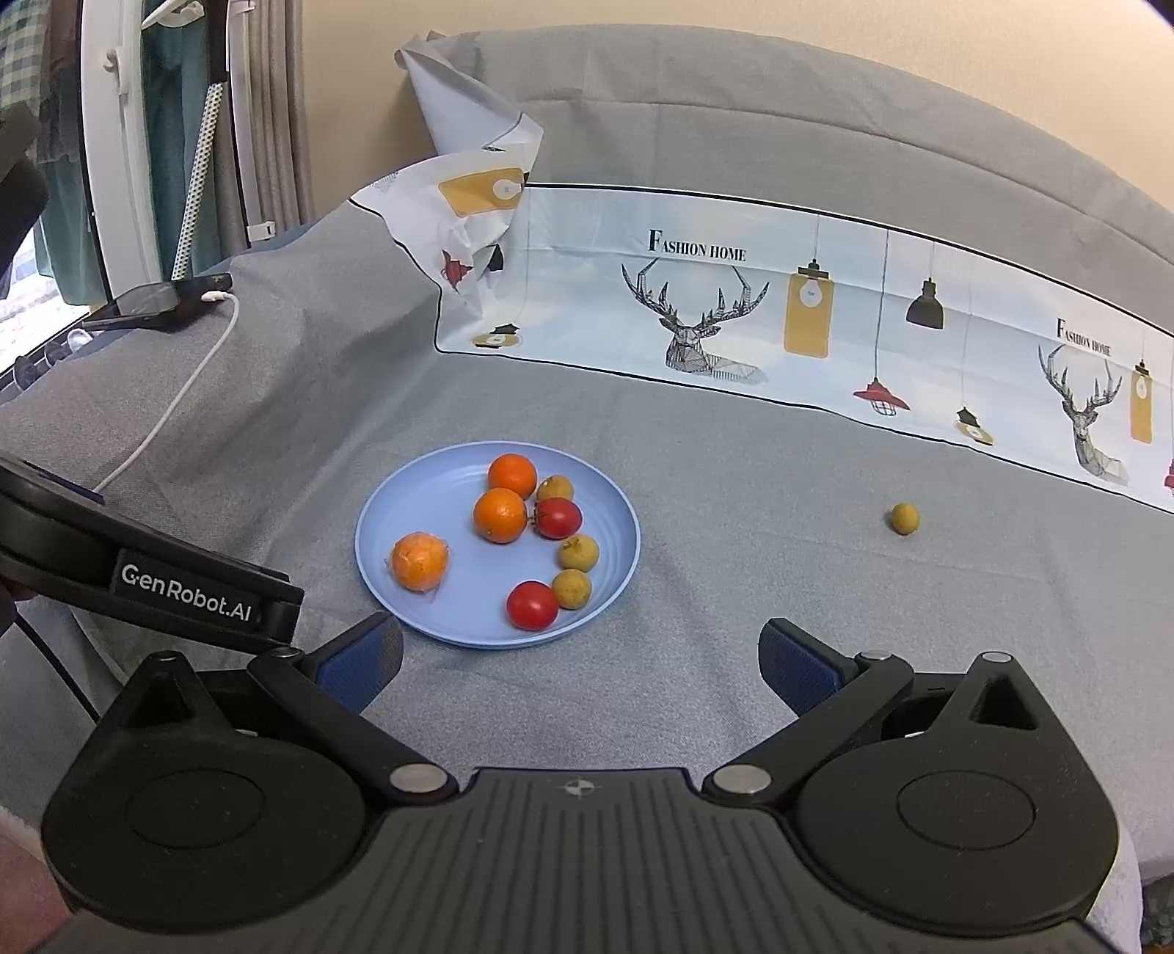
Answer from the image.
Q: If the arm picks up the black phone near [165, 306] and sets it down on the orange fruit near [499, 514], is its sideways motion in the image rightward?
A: yes
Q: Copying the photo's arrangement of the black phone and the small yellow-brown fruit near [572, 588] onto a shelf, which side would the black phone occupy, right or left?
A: left
